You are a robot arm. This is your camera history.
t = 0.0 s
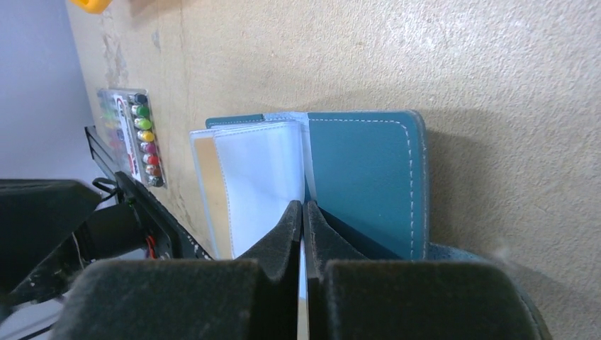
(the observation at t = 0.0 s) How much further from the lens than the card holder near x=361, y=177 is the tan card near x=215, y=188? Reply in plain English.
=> Measured from the camera, the tan card near x=215, y=188 sits behind the card holder near x=361, y=177 by 6.8 cm.
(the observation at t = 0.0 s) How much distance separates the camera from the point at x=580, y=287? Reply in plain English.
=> Seen from the camera, the point at x=580, y=287 lies at a depth of 8.3 cm.
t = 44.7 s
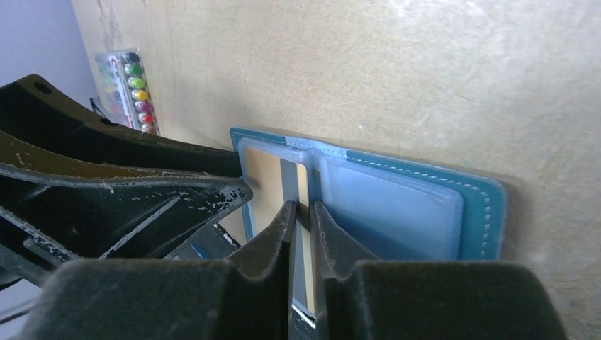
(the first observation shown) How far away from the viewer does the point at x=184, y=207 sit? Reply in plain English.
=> The range from the camera to the point at x=184, y=207 is 30.0 cm.
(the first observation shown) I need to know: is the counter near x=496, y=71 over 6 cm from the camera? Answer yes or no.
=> yes
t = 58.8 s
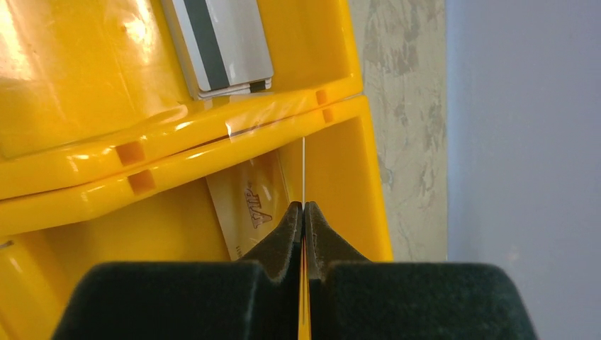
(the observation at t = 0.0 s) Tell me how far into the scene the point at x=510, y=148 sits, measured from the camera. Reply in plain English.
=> Seen from the camera, the point at x=510, y=148 lies at a depth of 8.6 cm.
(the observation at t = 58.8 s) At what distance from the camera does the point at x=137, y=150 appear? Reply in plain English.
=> The camera's distance to the point at x=137, y=150 comes out to 9.5 cm.
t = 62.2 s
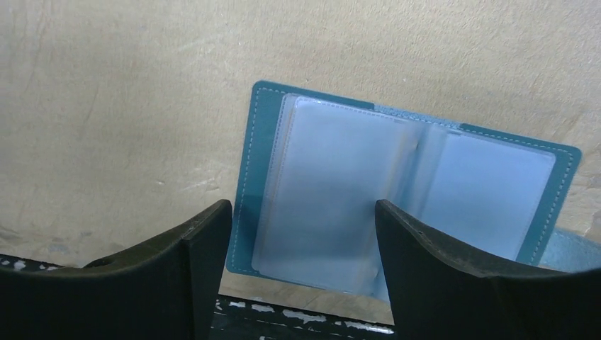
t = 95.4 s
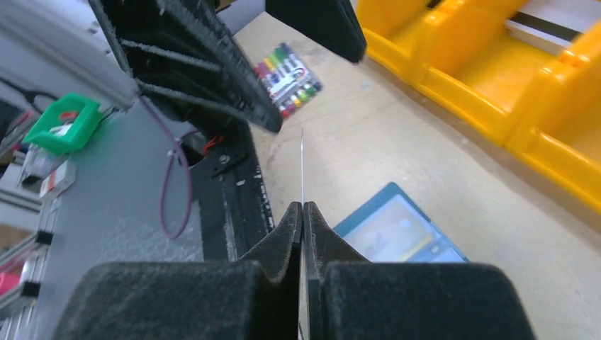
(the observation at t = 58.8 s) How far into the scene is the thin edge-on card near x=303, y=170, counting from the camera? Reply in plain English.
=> From where the picture was taken, the thin edge-on card near x=303, y=170 is about 20.4 cm away.
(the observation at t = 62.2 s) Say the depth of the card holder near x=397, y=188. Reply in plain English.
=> Along the camera's viewing axis, the card holder near x=397, y=188 is 15.3 cm out.
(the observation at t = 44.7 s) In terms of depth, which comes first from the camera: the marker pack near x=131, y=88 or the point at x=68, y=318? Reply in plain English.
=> Depth-wise, of the marker pack near x=131, y=88 and the point at x=68, y=318, the nearer is the point at x=68, y=318.
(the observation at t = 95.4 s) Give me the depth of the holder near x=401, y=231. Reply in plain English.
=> Relative to the camera, the holder near x=401, y=231 sits at a depth of 29.7 cm.
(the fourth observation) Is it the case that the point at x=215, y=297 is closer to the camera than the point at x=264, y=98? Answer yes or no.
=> yes
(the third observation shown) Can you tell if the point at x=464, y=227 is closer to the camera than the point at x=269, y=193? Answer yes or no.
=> no
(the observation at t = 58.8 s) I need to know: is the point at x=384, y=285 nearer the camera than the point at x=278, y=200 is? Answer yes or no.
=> yes
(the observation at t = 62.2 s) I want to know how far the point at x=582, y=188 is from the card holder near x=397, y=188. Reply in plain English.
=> The 3D distance between the point at x=582, y=188 and the card holder near x=397, y=188 comes to 9.6 cm.
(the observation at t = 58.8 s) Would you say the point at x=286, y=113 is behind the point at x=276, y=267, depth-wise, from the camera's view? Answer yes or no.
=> yes
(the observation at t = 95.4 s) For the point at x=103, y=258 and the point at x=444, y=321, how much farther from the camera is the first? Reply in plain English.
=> Behind the point at x=444, y=321, at a greater camera distance, sits the point at x=103, y=258, by 48.8 cm.
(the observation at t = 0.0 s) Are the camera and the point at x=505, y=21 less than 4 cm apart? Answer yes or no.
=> no
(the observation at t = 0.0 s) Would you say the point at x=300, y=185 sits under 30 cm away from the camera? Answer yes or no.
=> yes
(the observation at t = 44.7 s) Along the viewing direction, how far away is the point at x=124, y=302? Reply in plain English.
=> The point at x=124, y=302 sits 3.1 cm from the camera.
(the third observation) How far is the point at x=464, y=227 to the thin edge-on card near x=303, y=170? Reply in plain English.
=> Measured in 3D, the distance from the point at x=464, y=227 to the thin edge-on card near x=303, y=170 is 34.7 cm.
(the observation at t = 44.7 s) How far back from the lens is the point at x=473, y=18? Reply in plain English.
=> The camera is separated from the point at x=473, y=18 by 8.1 cm.
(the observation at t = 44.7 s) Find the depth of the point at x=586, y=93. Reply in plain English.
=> The depth at the point at x=586, y=93 is 6.9 cm.
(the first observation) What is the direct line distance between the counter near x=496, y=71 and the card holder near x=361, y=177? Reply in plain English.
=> The counter near x=496, y=71 and the card holder near x=361, y=177 sit about 4.9 cm from each other.
